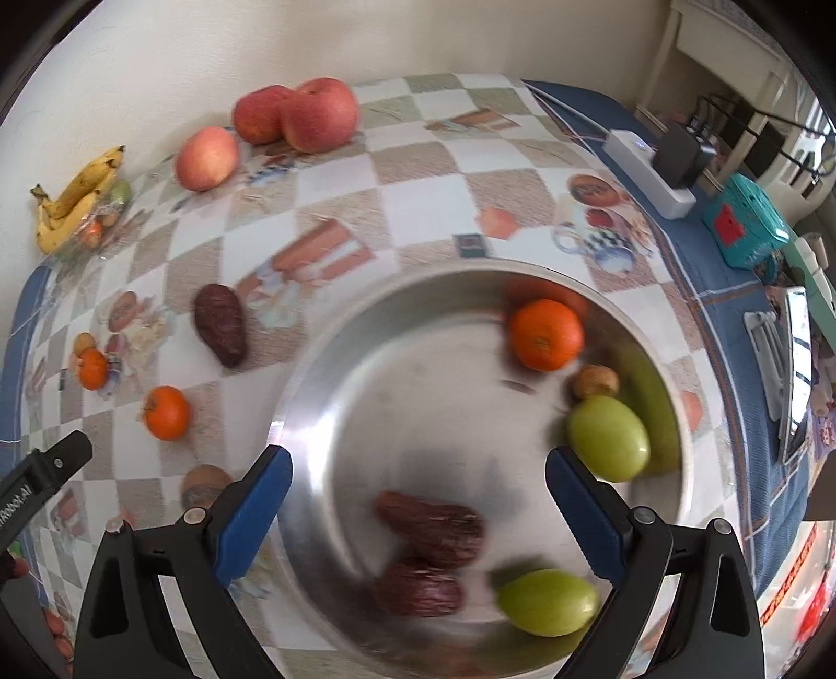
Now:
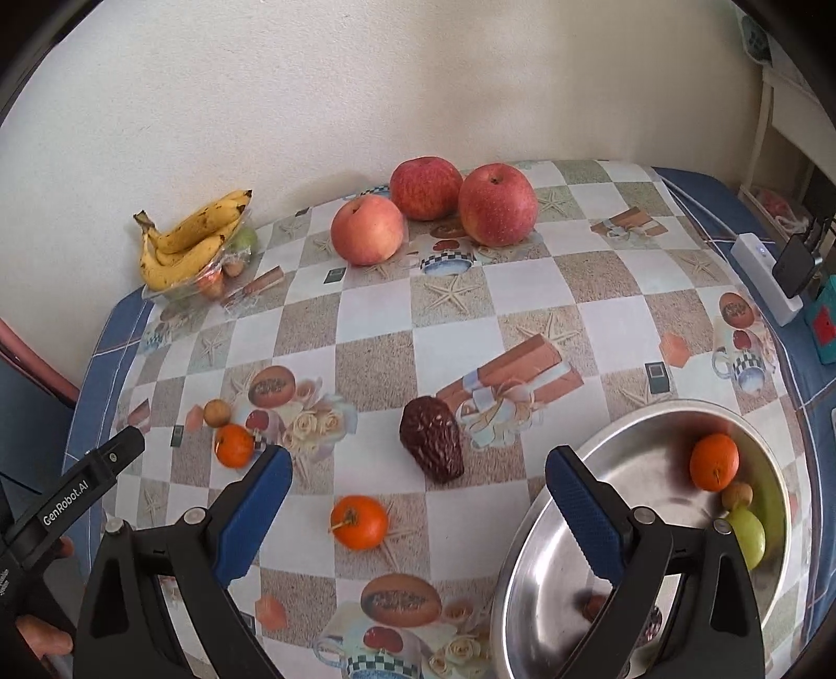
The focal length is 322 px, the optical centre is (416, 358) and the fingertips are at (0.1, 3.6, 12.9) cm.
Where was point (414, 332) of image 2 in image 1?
[225, 237]
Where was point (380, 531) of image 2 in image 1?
[181, 419]
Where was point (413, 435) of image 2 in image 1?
[198, 320]
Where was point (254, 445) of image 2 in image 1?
[107, 366]
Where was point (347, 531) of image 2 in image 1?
[149, 418]
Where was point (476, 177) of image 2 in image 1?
[297, 93]
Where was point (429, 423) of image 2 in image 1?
[209, 306]
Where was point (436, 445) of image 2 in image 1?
[216, 326]
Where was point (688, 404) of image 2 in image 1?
[493, 263]
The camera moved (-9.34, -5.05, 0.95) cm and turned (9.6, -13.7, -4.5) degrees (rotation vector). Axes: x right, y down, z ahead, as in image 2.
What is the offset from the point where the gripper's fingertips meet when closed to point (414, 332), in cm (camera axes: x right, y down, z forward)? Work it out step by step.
In image 1: (225, 237)
Lens distortion: too large to triangulate
Estimated depth ≈ 25.8 cm
Right of the camera = (x − centre x) × depth ÷ focal length = (414 − 416) × 25.8 ÷ 322 = -0.2 cm
Down from the camera = (y − centre y) × depth ÷ focal length = (332 − 358) × 25.8 ÷ 322 = -2.1 cm
Offset = (right, down, depth) − fingertips = (-0.2, -2.1, 25.8) − (0.1, 3.6, 12.9) = (-0.3, -5.7, 12.9) cm
Would the fingertips close on that exact spot? no
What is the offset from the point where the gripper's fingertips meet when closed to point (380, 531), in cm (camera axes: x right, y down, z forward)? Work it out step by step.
In image 1: (181, 419)
Lens distortion: too large to triangulate
Estimated depth ≈ 17.7 cm
Right of the camera ≈ -2.2 cm
Down from the camera ≈ 10.6 cm
Offset = (right, down, depth) − fingertips = (-2.2, 10.6, 17.7) − (0.1, 3.6, 12.9) = (-2.3, 7.0, 4.8) cm
Would the fingertips close on that exact spot? no
